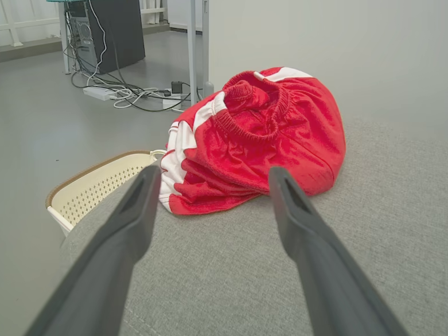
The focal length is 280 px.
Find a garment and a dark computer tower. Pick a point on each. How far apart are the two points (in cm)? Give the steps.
Garment: pixel (263, 125), depth ≈ 32.0 cm
Dark computer tower: pixel (116, 9), depth ≈ 194.0 cm
Difference across the image ≈ 127.2 cm
Depth difference = 194.0 − 32.0 = 162.0 cm
Straight-line distance = √(difference across the image² + depth difference²) = √(127.2² + 162.0²) = 206.0 cm
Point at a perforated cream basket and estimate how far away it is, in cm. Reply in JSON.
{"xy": [77, 195], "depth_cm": 68.6}
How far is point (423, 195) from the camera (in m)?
0.296
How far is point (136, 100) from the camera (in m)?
1.586
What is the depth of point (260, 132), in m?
0.317
